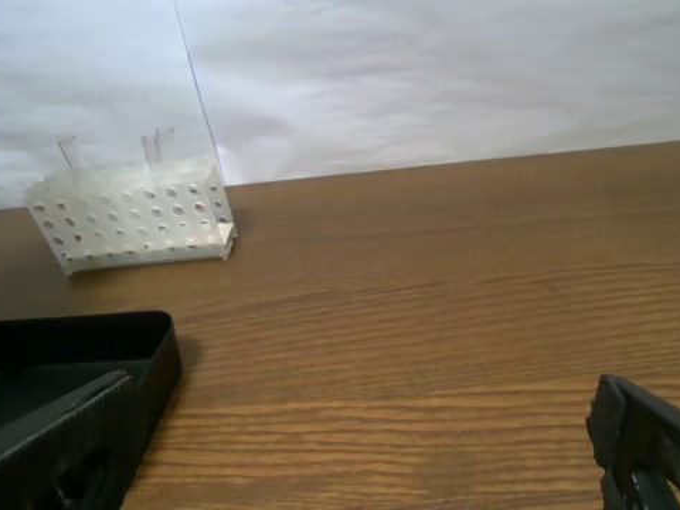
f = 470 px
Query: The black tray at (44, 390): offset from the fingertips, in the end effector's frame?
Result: 244 millimeters to the left, then 176 millimeters down, then 180 millimeters forward
